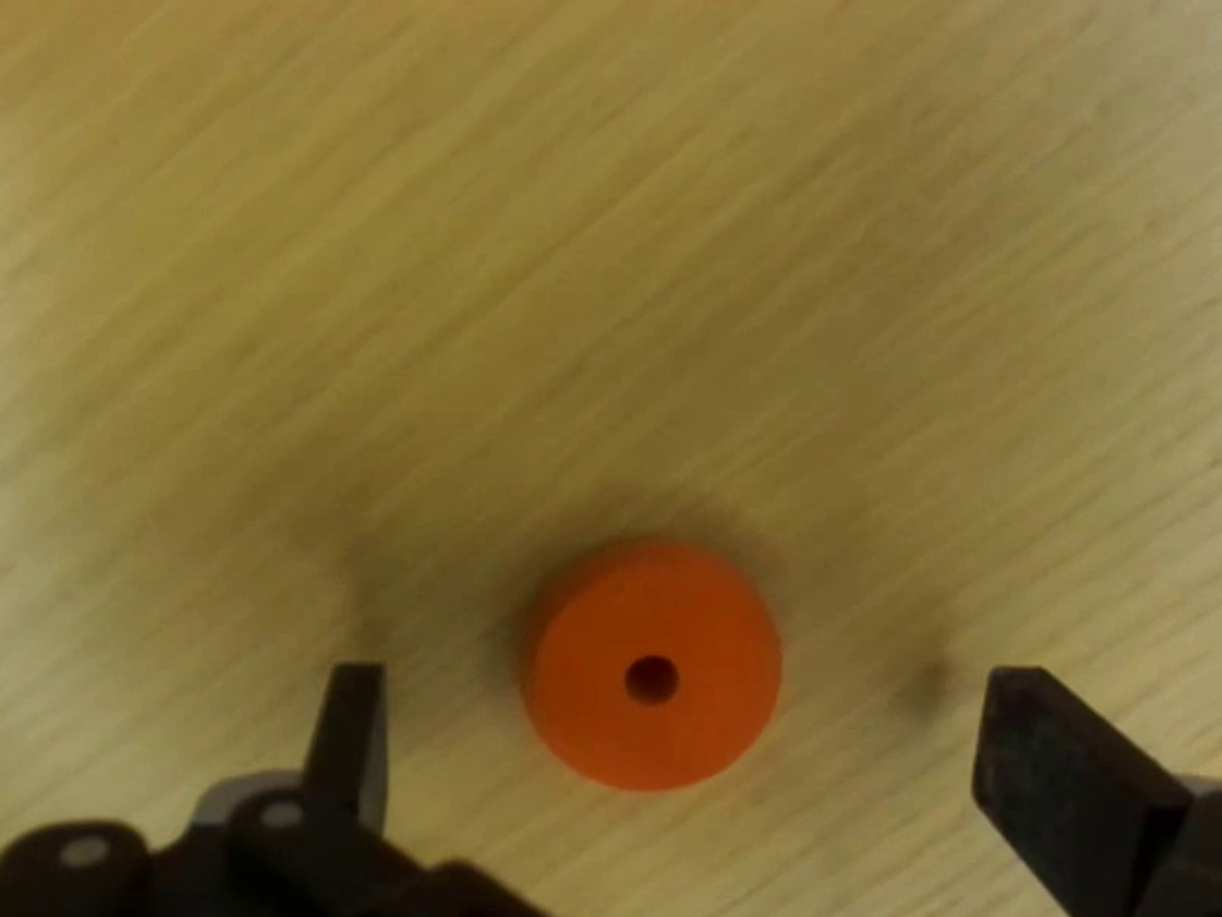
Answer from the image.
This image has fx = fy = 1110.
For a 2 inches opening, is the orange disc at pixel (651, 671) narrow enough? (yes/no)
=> yes
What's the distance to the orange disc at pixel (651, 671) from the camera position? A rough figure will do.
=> about 6 inches
